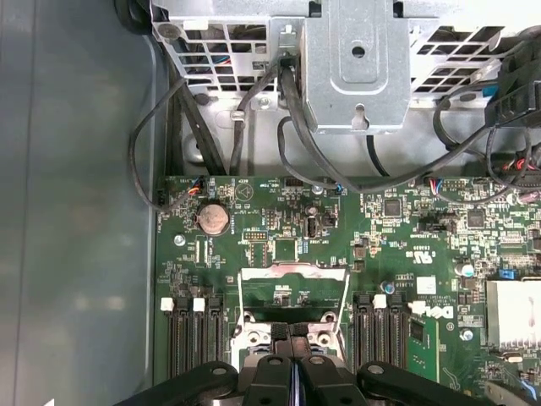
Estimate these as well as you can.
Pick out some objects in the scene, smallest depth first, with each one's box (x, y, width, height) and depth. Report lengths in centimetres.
black cable: [280, 68, 208, 126], 16.3 cm
black cable: [277, 117, 59, 72], 18.1 cm
black cable: [128, 78, 61, 134], 19.3 cm
black cable: [229, 65, 49, 111], 20.5 cm
silver heatsink: [487, 281, 54, 67], 21.8 cm
black cable: [437, 127, 95, 78], 21.9 cm
black memory slot: [374, 309, 16, 53], 22.1 cm
black memory slot: [389, 307, 18, 61], 22.2 cm
black memory slot: [167, 315, 10, 64], 22.2 cm
black memory slot: [190, 311, 18, 57], 22.2 cm
black memory slot: [176, 311, 16, 64], 22.2 cm
black memory slot: [352, 296, 23, 76], 22.2 cm
black memory slot: [207, 298, 16, 63], 22.3 cm
black cable: [486, 129, 55, 62], 22.4 cm
green circuit board: [154, 177, 387, 220], 22.9 cm
black cable: [366, 135, 24, 42], 23.6 cm
black cable: [179, 84, 48, 91], 24.3 cm
black cable: [433, 80, 65, 81], 25.0 cm

